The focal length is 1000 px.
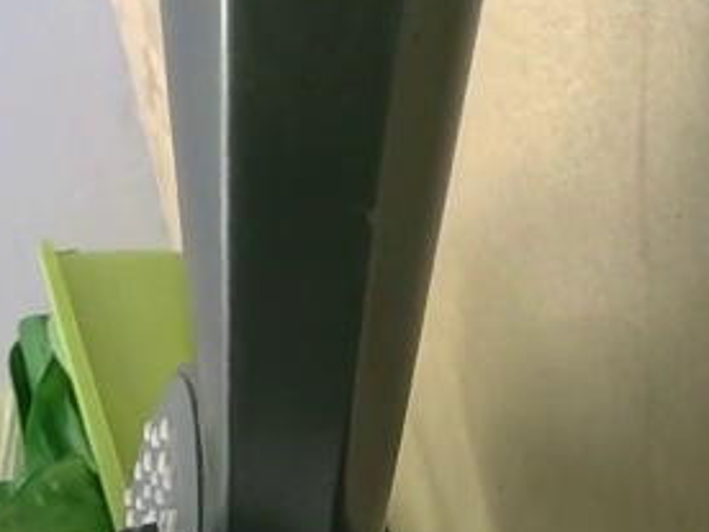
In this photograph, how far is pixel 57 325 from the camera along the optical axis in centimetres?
36.4

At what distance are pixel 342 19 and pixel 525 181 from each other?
0.366ft

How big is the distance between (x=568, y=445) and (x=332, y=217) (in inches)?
4.60

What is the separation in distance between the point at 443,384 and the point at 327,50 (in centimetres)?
17.1

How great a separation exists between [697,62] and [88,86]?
54.3 cm

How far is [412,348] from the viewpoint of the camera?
0.09 metres

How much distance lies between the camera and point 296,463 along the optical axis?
0.09 metres

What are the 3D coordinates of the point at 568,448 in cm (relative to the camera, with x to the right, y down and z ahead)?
(3.9, 3.3, 18.2)

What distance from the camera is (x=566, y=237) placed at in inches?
6.60

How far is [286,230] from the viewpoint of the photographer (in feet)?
0.26

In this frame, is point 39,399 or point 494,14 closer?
point 494,14

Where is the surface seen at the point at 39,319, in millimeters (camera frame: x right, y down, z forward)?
(-131, 23, 412)

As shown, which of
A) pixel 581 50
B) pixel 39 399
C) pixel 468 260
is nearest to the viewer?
pixel 581 50

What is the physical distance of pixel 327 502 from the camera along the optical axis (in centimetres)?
9.5

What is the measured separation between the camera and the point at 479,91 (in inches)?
7.35

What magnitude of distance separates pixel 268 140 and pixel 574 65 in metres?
0.09

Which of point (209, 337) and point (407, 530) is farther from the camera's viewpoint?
point (407, 530)

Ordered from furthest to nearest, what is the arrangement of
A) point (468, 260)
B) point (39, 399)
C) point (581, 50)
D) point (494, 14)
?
1. point (39, 399)
2. point (468, 260)
3. point (494, 14)
4. point (581, 50)

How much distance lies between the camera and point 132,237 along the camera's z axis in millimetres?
635

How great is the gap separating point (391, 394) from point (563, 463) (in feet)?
0.34

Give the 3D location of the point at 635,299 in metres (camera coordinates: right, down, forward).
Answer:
(0.042, 0.005, 0.152)

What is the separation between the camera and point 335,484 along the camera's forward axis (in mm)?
94

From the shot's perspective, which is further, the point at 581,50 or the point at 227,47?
the point at 581,50
